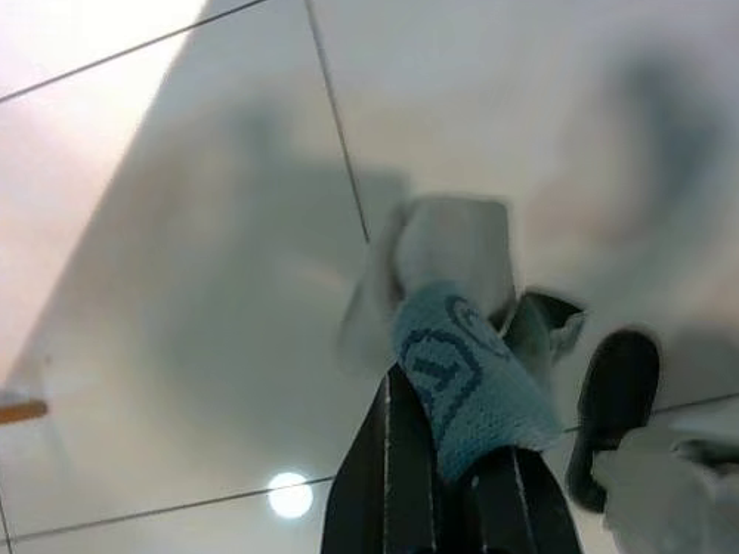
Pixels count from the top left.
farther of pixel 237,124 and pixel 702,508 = Pixel 237,124.
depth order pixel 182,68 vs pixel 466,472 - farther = Pixel 182,68.
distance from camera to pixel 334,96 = 75 cm.
